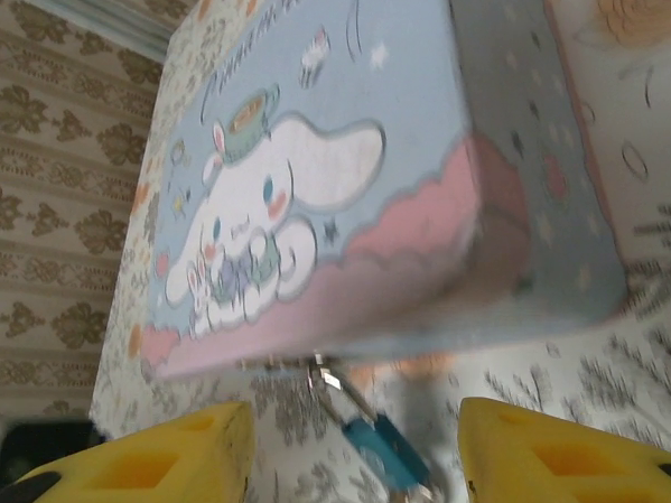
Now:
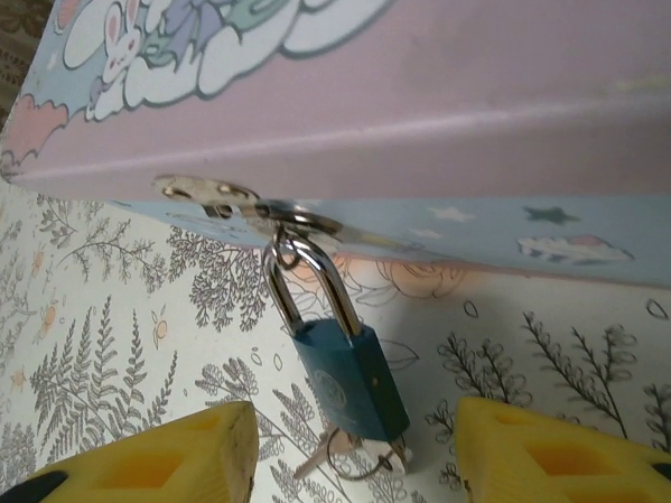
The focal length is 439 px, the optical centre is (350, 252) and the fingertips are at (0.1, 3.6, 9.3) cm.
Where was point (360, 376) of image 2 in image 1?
[386, 446]
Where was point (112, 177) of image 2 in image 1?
[214, 367]
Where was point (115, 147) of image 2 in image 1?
[213, 351]
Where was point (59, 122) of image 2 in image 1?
[175, 341]
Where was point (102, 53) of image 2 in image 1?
[190, 295]
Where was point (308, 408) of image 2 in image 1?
[373, 483]
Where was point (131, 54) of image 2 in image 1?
[209, 298]
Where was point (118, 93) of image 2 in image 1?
[205, 320]
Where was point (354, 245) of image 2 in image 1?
[363, 360]
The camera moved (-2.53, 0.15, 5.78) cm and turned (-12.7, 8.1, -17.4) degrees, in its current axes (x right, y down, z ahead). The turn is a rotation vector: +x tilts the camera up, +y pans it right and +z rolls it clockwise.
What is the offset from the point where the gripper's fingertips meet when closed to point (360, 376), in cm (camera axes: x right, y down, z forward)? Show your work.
Same point in image 1: (386, 446)
Lens distortion: small
Corrected for the turn = (386, 446) rotated by (12.7, -8.1, 17.4) degrees = (282, 333)
Parallax in x = 282 - 360 = -78 px
Pixels from centre = 282 - 350 = -68 px
Depth = (focal length * move right - pixels from centre * move ahead) / parallax = (439 * (-2.53) - (-68) * 5.78) / (-78) = (-1110.67 - (-393.04)) / (-78) = -717.63 / (-78) = 9.2 cm
Right of the camera = (x - centre x) * depth / focal length = (360 - 350) * 9.2 / 439 = 0.2 cm
Down from the camera = (y - centre y) * depth / focal length = (376 - 252) * 9.2 / 439 = 2.6 cm
Offset = (right, down, depth) - fingertips = (0.2, 2.6, 9.2) - (0.1, 3.6, 9.3) = (0.1, -1.0, -0.1) cm
Would the fingertips close on that exact spot? yes
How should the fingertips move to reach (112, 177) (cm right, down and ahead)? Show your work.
Same point in image 1: (214, 367)
Lens distortion: small
Corrected for the turn = (214, 367) rotated by (12.7, -8.1, 17.4) degrees = (132, 216)
Parallax in y = 216 - 177 = 39 px
Pixels from centre = 216 - 252 = -36 px
Depth = (focal length * move down - pixels from centre * move ahead) / parallax = (439 * 0.15 - (-36) * 5.78) / 39 = (65.85 - (-208.08)) / 39 = 273.93 / 39 = 7.0 cm
Right of the camera = (x - centre x) * depth / focal length = (112 - 350) * 7.0 / 439 = -3.8 cm
Down from the camera = (y - centre y) * depth / focal length = (177 - 252) * 7.0 / 439 = -1.2 cm
Offset = (right, down, depth) - fingertips = (-3.8, -1.2, 7.0) - (0.1, 3.6, 9.3) = (-3.9, -4.8, -2.3) cm
Would the fingertips close on that exact spot? no
